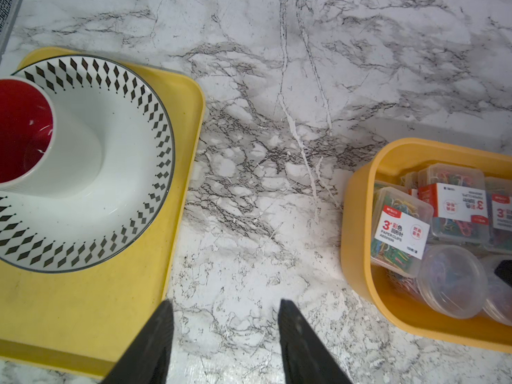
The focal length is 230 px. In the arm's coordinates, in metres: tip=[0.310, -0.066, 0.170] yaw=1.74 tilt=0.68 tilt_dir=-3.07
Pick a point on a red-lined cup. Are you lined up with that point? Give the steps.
Red-lined cup: pixel (17, 144)
Where the gripper would land if it went straight down: (212, 261)
Offset right in the picture ≈ -0.184 m
Offset up in the picture ≈ 0.105 m
Picture right, in the arm's axes = (cos(yaw), sin(yaw)) = (cos(1.74), sin(1.74)) = (-0.168, 0.986)
Picture up, in the arm's axes = (-sin(yaw), cos(yaw)) = (-0.986, -0.168)
Move = offset right × picture right + offset up × picture up = -0.184 × (-0.168, 0.986) + 0.105 × (-0.986, -0.168) = (-0.073, -0.199) m
New position = tip + move = (0.310, -0.066) + (-0.073, -0.199) = (0.237, -0.265) m
Distance to move = √((-0.073)² + (-0.199)²) = 0.212 m
Lined up (within 0.02 m)? 0.212 ≥ 0.02, so no
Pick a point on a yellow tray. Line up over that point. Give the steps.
Yellow tray: pixel (64, 322)
Where the gripper would land if it went straight down: (212, 261)
Offset right in the picture ≈ -0.148 m
Offset up in the picture ≈ -0.052 m
Picture right, in the arm's axes = (cos(yaw), sin(yaw)) = (cos(1.74), sin(1.74)) = (-0.168, 0.986)
Picture up, in the arm's axes = (-sin(yaw), cos(yaw)) = (-0.986, -0.168)
Move = offset right × picture right + offset up × picture up = -0.148 × (-0.168, 0.986) + (-0.052) × (-0.986, -0.168) = (0.076, -0.137) m
New position = tip + move = (0.310, -0.066) + (0.076, -0.137) = (0.386, -0.203) m
Distance to move = √(0.076² + (-0.137)²) = 0.157 m
Lined up already (within 0.02 m)? 0.157 ≥ 0.02, so no
